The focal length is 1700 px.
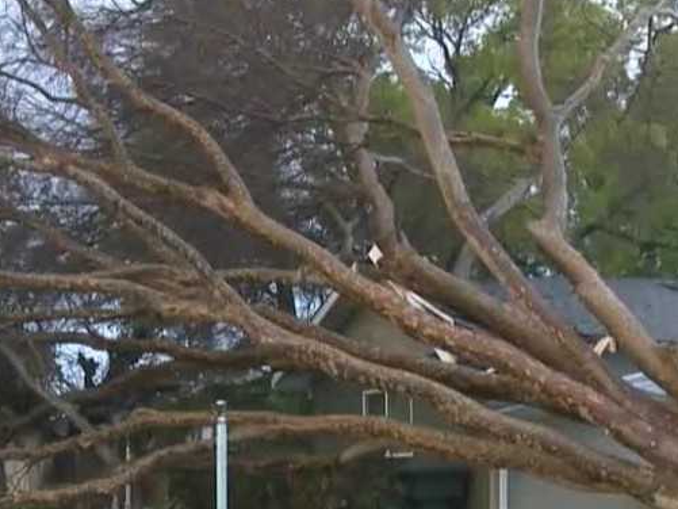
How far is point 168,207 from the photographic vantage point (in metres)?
18.4

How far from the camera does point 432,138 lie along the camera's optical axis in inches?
608

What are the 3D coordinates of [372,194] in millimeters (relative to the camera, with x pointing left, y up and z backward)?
(-350, 623, -17554)

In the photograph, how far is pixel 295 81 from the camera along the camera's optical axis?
18404 mm

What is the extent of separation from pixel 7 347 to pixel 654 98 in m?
11.8

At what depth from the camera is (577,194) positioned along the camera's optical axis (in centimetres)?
2931

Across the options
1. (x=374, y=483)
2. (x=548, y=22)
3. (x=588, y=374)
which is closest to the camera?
(x=588, y=374)

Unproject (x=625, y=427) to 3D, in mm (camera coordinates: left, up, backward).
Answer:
(-2255, -1357, -13287)

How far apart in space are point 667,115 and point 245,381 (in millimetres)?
8304

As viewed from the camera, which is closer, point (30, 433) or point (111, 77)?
point (111, 77)

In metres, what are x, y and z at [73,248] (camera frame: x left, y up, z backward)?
(2.54, 0.06, -16.41)

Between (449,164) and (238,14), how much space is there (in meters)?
3.94

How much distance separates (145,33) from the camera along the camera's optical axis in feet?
59.3

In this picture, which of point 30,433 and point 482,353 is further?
point 30,433

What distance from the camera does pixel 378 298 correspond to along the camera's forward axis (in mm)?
14662

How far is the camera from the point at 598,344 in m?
18.1

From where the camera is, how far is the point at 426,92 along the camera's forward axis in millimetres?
15680

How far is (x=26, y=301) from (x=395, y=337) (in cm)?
567

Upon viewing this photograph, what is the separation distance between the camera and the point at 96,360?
76.7ft

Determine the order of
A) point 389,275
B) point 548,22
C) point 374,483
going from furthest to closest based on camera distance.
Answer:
point 548,22 → point 374,483 → point 389,275

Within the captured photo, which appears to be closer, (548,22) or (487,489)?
(487,489)

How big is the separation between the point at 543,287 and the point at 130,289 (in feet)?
30.5

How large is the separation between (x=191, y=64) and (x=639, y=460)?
21.0 feet
